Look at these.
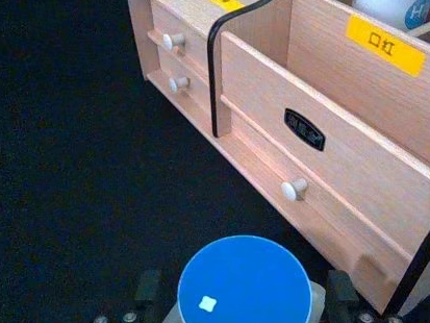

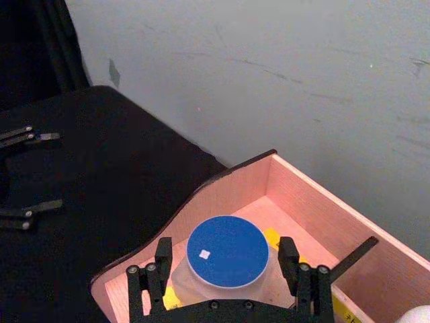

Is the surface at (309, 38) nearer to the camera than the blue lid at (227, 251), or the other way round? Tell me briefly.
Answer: The blue lid at (227, 251) is nearer.
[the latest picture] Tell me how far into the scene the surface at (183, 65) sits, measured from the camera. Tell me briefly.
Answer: It's roughly 16.7 inches from the lens.
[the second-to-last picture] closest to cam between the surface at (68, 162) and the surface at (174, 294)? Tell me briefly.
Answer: Looks like the surface at (174, 294).
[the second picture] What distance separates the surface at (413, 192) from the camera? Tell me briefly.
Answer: Roughly 9.3 inches.
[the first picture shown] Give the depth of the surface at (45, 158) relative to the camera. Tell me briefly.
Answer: 12.1 inches, roughly.
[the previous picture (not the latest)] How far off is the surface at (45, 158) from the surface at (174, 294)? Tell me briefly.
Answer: Estimated: 6.0 inches.
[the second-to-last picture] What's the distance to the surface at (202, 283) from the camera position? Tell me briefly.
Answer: 5.8 inches, roughly.
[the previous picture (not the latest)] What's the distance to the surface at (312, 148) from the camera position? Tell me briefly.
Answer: 8.4 inches.
